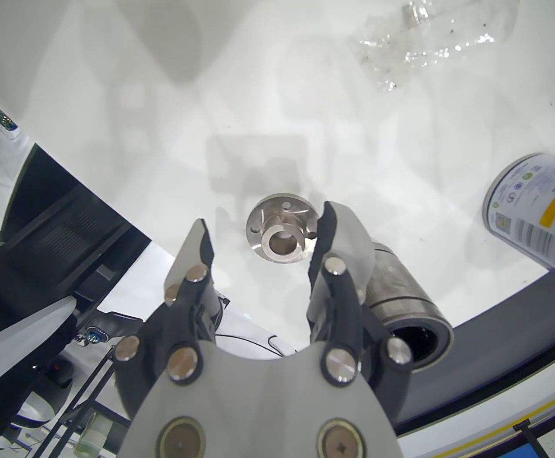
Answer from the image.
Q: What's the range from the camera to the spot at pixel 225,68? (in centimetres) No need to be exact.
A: 12 cm.
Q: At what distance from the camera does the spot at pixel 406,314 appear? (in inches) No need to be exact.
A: Looks like 4 in.
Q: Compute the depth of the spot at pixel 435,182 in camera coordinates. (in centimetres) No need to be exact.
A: About 14 cm.
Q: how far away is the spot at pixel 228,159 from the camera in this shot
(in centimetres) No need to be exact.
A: Depth: 14 cm.
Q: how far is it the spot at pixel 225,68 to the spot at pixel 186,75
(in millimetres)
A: Around 25 mm, point to point.
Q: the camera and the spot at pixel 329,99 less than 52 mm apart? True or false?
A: False
